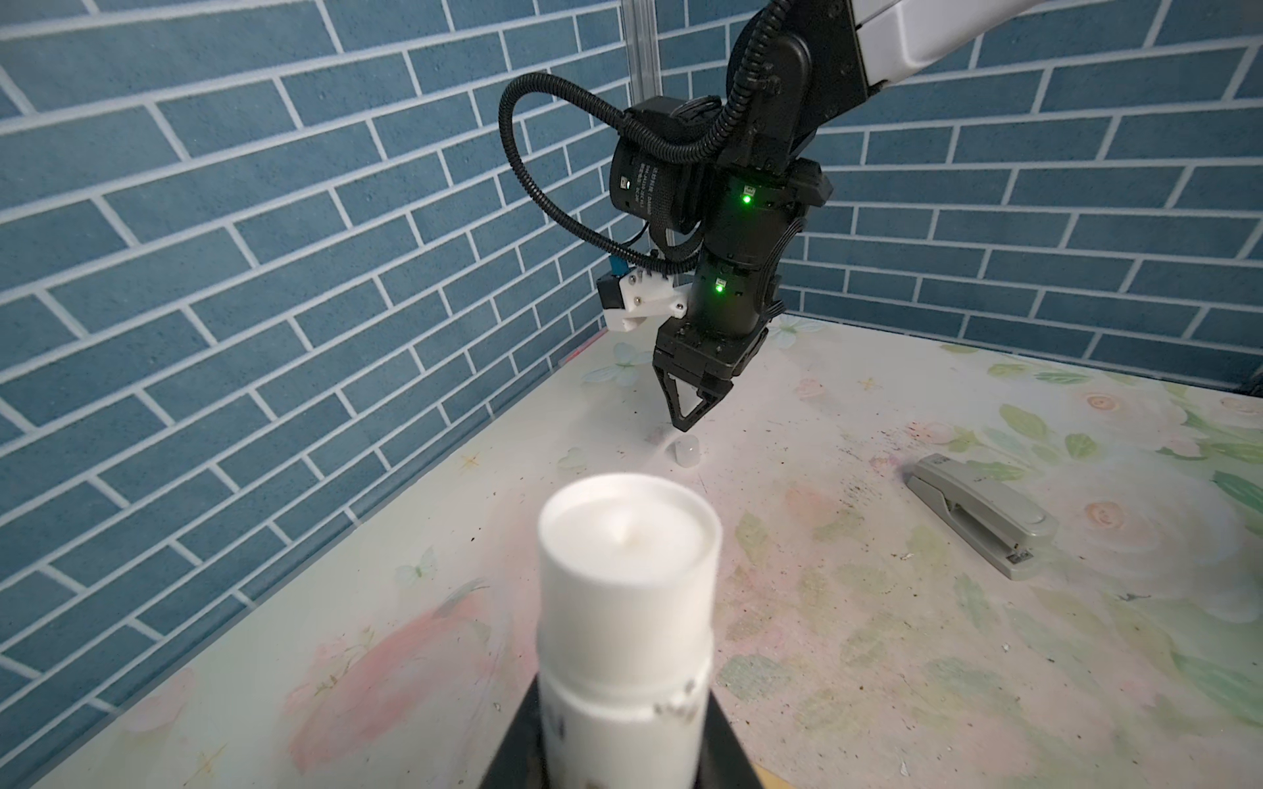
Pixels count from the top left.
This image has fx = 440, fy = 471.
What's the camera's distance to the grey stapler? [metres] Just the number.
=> 0.340
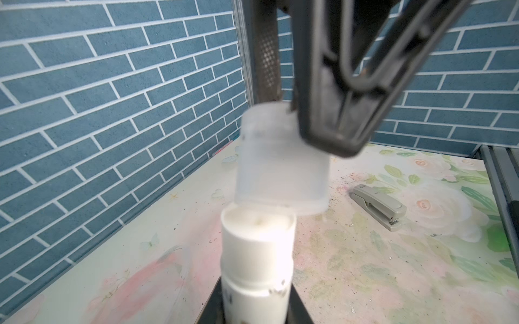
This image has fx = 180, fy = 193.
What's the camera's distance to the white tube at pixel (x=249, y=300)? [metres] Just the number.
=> 0.054
